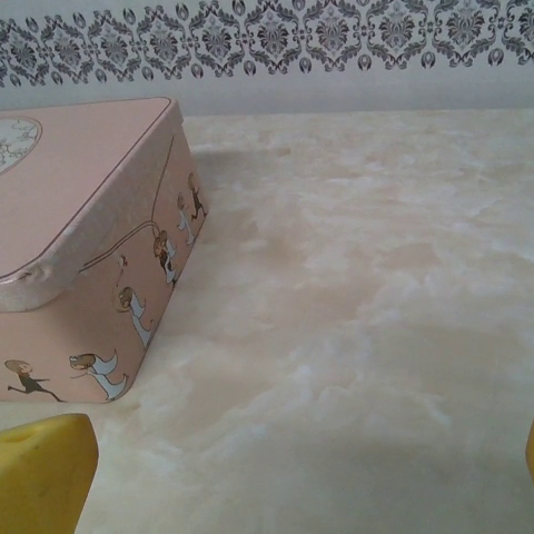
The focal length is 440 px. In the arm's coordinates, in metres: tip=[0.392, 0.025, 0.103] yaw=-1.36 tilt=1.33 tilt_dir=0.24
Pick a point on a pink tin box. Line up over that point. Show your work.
Pink tin box: pixel (60, 238)
Spot straight below the gripper: below the picture
Error right in the picture ≈ -0.102 m
Error up in the picture ≈ 0.093 m
Picture right, in the arm's axes = (cos(yaw), sin(yaw)) = (cos(-1.36), sin(-1.36)) = (0.209, -0.978)
Picture up, in the arm's axes = (-sin(yaw), cos(yaw)) = (0.978, 0.209)
Move = error right · picture right + error up · picture up = -0.102 · (0.209, -0.978) + 0.093 · (0.978, 0.209) = (0.070, 0.119) m
New position = tip + move = (0.392, 0.025) + (0.070, 0.119) = (0.462, 0.144) m
Length of the move = √(0.070² + 0.119²) = 0.138 m
Lined up before the move (within 0.02 m)? 0.138 ≥ 0.02, so no
